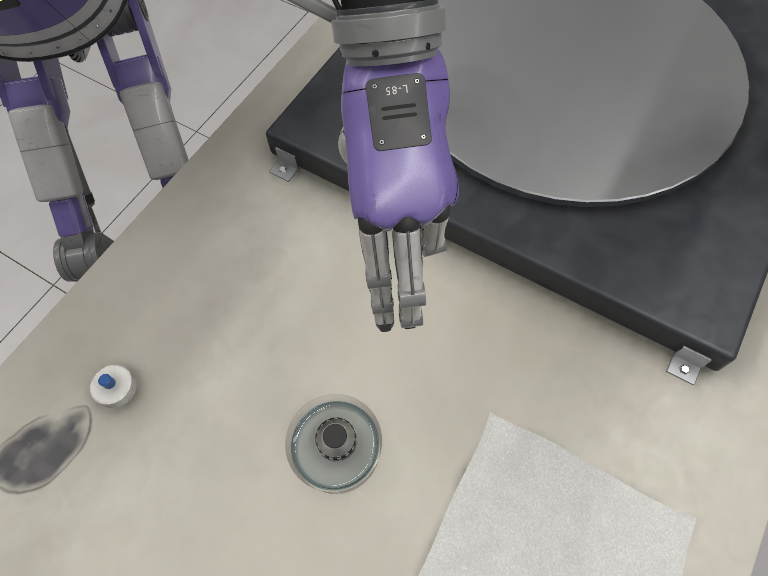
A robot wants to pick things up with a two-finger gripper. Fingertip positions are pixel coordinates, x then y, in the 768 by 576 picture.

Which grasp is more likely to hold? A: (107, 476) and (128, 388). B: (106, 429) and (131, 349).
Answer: B

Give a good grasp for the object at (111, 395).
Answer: [[92, 413], [136, 361]]

